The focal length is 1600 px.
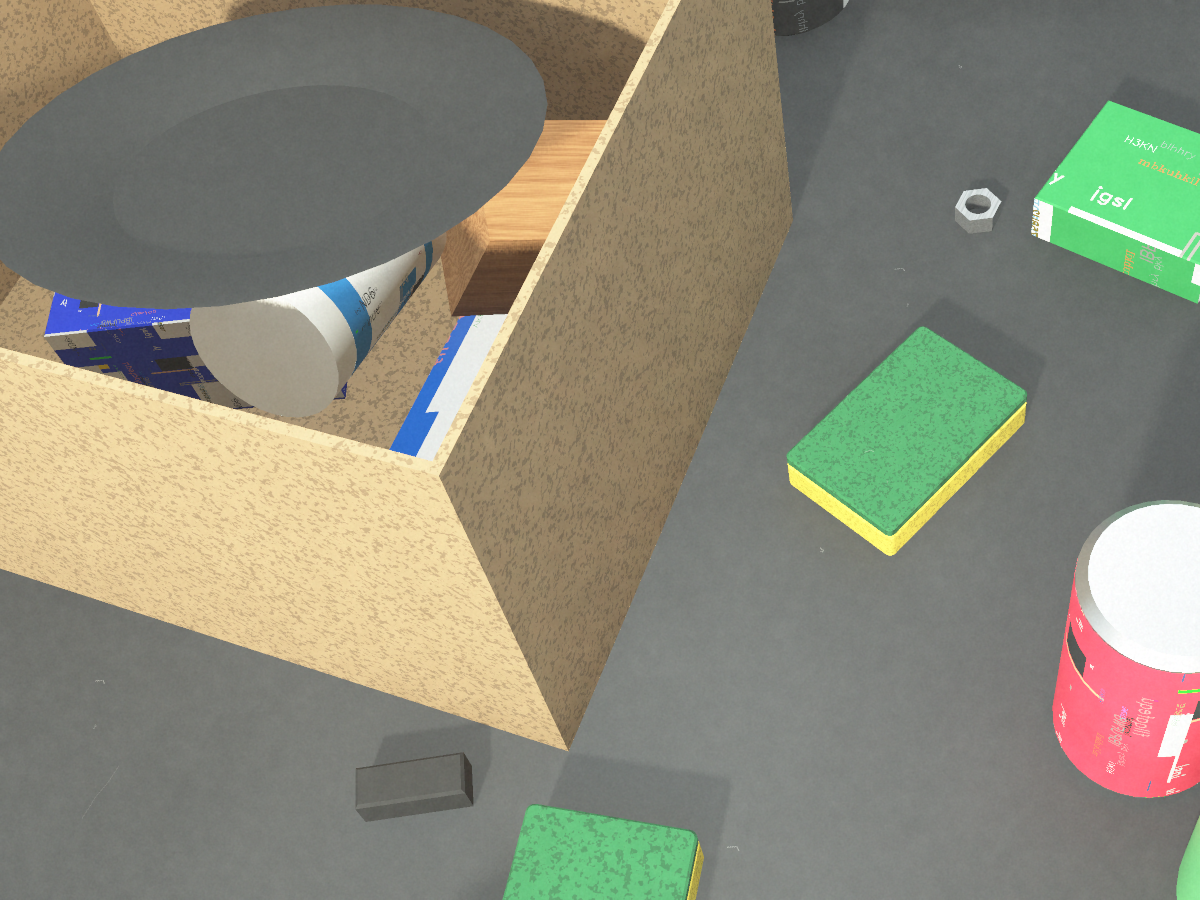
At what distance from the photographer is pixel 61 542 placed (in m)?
0.702

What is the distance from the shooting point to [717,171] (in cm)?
67.9

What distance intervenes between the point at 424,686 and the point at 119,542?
141 mm

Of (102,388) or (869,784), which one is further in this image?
(869,784)

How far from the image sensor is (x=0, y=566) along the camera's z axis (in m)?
0.773

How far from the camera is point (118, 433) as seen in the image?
1.858 feet

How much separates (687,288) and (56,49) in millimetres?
404

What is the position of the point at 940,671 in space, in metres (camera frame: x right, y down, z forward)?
(0.141, 0.092, 0.667)

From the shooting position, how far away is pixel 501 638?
1.942 feet

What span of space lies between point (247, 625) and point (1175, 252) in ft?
1.469

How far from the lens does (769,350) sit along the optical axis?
77.0cm

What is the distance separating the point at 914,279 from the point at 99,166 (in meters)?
0.379

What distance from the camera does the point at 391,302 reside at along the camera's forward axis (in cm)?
64.6

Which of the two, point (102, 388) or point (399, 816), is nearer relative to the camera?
point (102, 388)

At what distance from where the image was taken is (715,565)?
711 mm

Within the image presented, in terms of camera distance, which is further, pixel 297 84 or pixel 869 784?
pixel 297 84

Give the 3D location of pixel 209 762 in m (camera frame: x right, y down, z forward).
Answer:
(-0.170, 0.136, 0.700)
